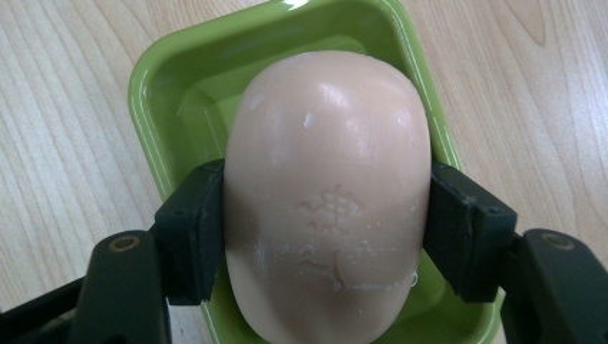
measured distance the green soap dish located at <178, 65> to the spot at pixel <515, 116> (centimetres):
13.8
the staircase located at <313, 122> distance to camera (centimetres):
No staircase in view
